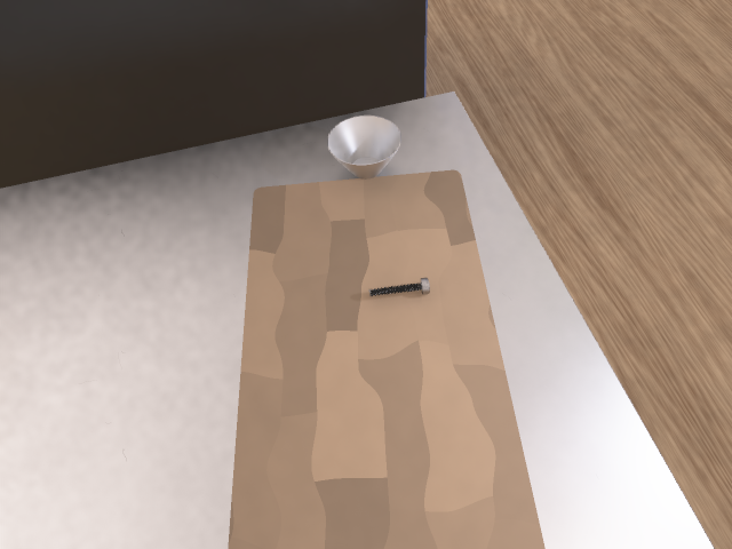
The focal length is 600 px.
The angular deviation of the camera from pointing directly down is 37 deg.
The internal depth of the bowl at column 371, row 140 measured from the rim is 0.048 meters.
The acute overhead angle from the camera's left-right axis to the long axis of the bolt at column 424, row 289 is 6 deg.
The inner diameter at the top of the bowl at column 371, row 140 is 0.092 meters.
